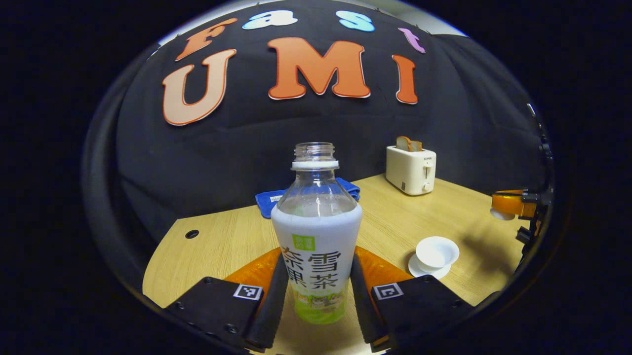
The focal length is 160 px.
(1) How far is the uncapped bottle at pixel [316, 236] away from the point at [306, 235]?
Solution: 0.2 in
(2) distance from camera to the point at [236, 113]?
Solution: 12.1 in
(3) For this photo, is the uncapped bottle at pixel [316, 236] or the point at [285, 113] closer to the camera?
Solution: the uncapped bottle at pixel [316, 236]
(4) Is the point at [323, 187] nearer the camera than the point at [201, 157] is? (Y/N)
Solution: Y
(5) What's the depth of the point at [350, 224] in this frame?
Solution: 3.2 in
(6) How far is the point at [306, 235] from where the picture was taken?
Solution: 3.0 in
